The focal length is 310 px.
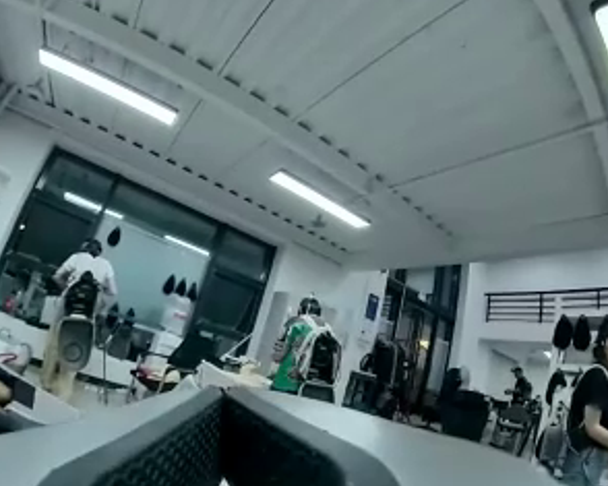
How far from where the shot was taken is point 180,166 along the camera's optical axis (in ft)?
12.023

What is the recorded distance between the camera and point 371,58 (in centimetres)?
179.8

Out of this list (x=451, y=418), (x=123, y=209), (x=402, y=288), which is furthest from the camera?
(x=402, y=288)

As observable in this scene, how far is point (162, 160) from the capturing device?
355.8 cm

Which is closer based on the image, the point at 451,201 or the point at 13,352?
the point at 13,352

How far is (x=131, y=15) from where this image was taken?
5.319 ft

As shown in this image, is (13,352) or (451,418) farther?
(451,418)

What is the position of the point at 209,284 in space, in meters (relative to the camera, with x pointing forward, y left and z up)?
(4.171, 1.292, -0.588)

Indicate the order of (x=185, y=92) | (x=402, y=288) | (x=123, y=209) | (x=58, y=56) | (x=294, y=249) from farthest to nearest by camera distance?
1. (x=402, y=288)
2. (x=294, y=249)
3. (x=123, y=209)
4. (x=185, y=92)
5. (x=58, y=56)

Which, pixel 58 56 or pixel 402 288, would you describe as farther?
pixel 402 288

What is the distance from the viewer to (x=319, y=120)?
8.025 ft

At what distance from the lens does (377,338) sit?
17.098ft

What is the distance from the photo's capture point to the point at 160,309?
12.193ft

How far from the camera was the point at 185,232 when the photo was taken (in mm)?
4050

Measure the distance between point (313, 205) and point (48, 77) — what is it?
3.366 metres

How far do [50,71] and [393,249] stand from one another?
482.2cm

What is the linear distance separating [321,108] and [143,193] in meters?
2.707

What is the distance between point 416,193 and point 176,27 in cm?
258.1

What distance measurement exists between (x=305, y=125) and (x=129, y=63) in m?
1.566

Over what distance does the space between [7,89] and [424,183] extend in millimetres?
4578

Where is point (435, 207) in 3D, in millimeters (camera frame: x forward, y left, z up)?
(3294, -1394, 360)

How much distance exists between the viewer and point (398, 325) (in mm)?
5448

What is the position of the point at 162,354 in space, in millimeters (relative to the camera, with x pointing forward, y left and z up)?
(3024, 1484, -1232)
